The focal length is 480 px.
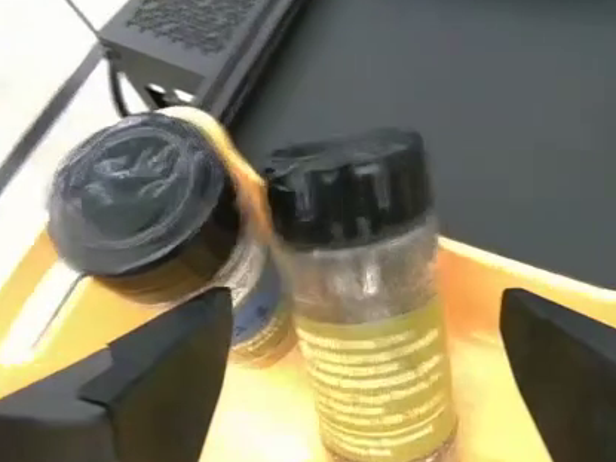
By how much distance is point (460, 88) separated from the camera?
0.787ft

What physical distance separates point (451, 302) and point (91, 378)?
0.133 meters

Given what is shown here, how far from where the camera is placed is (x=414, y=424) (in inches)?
5.33

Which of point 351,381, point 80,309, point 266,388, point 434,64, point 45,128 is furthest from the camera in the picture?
point 45,128

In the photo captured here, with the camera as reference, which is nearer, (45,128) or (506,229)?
(506,229)

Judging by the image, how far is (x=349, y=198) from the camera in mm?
114

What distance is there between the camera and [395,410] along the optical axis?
0.434 feet

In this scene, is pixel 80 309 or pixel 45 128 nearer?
pixel 80 309

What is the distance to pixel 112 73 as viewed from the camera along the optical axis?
1.017m

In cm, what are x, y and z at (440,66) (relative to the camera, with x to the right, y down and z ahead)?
(6.9, -8.6, 24.8)

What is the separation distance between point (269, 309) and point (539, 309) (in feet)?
0.281

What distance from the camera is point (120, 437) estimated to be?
0.199ft

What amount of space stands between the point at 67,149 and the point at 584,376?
1537 millimetres

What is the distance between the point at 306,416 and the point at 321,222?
98 mm

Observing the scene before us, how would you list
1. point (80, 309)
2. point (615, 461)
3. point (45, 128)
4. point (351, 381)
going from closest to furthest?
1. point (615, 461)
2. point (351, 381)
3. point (80, 309)
4. point (45, 128)

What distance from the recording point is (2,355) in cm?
14.7

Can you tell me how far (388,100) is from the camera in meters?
0.245

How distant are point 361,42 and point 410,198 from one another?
0.176m

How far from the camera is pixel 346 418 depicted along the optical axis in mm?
136

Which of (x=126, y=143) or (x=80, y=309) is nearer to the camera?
(x=126, y=143)

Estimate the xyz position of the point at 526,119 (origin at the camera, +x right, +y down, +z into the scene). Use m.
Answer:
(0.104, -0.053, 0.226)

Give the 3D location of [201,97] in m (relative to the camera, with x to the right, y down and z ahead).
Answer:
(-0.054, -0.068, 0.246)
